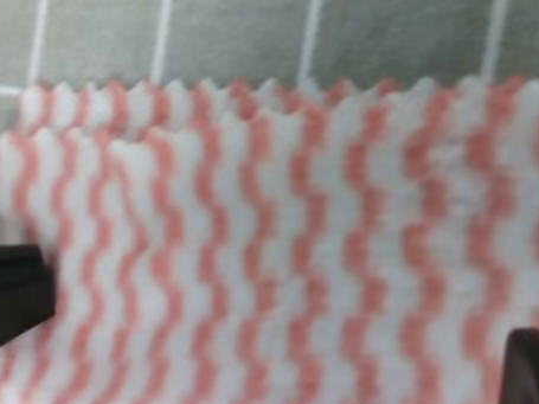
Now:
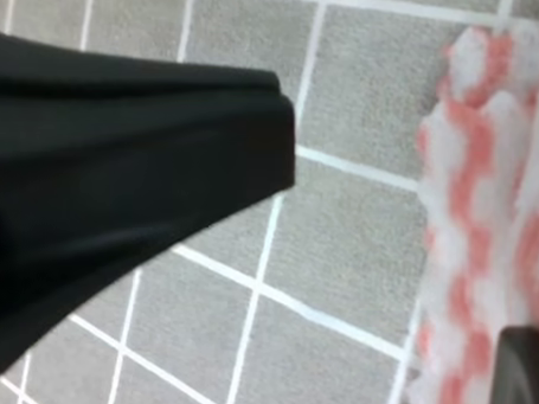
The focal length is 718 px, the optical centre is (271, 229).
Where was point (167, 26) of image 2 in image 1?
out of view
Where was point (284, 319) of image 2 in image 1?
out of view
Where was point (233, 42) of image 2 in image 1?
out of view
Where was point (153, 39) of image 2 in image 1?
out of view
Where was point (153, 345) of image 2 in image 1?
out of view
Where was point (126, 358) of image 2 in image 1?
out of view
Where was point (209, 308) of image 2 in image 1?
out of view
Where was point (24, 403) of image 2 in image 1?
out of view
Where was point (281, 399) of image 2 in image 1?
out of view
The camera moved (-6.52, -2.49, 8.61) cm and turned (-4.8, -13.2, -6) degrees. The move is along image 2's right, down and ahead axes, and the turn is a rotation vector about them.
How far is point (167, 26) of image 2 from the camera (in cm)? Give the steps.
In image 1: out of view, so can't triangulate
Depth ≈ 21.7 cm
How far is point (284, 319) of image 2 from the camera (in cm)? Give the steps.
In image 1: out of view, so can't triangulate
Depth ≈ 19.0 cm
